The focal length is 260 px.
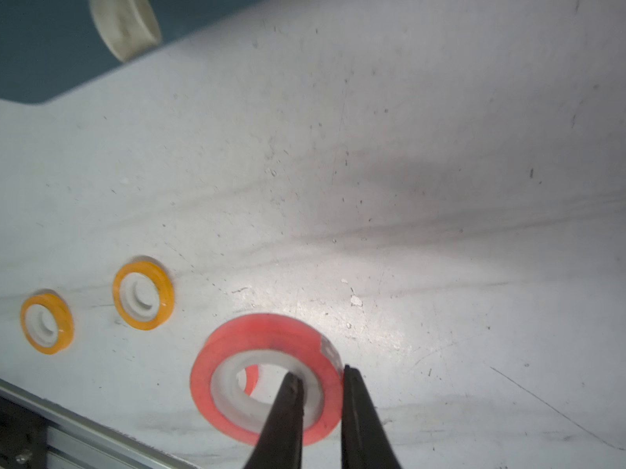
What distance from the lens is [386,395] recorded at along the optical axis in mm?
187

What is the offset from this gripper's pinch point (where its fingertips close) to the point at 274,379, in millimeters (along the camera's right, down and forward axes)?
(-34, 54, 111)

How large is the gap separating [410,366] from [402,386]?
0.016m

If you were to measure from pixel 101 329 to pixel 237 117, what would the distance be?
0.694 ft

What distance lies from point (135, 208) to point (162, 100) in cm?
8.0

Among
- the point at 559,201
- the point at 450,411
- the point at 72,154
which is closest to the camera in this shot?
the point at 559,201

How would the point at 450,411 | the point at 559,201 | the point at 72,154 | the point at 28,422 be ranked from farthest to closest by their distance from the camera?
the point at 28,422 → the point at 72,154 → the point at 450,411 → the point at 559,201

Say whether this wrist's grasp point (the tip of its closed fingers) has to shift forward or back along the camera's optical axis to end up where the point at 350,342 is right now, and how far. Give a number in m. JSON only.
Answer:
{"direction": "forward", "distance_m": 0.092}

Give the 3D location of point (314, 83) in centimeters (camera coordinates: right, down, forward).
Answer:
(0.1, -9.1, 16.9)

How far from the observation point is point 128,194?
0.213 meters

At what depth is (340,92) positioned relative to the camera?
0.546 feet

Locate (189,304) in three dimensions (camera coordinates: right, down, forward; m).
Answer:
(-0.099, 0.052, 0.215)

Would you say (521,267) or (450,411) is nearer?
(521,267)

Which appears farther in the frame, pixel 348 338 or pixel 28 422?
pixel 28 422

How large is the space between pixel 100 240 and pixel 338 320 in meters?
0.205

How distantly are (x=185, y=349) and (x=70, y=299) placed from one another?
11.9 centimetres

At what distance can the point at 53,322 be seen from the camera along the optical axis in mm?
252

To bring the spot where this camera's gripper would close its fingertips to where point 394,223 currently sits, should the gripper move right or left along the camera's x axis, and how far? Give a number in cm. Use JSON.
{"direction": "right", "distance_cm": 4.9}

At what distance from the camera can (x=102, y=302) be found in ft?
0.771

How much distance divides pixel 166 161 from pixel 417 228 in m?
0.187

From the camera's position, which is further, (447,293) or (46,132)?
(46,132)

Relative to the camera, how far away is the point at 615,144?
0.450ft

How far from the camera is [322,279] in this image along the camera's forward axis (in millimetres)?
186

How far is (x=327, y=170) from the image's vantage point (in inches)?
6.90

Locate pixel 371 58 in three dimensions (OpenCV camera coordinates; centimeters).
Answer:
(3.6, -10.1, 16.0)

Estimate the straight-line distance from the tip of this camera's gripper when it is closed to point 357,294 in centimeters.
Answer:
9.1

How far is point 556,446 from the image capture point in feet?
0.538
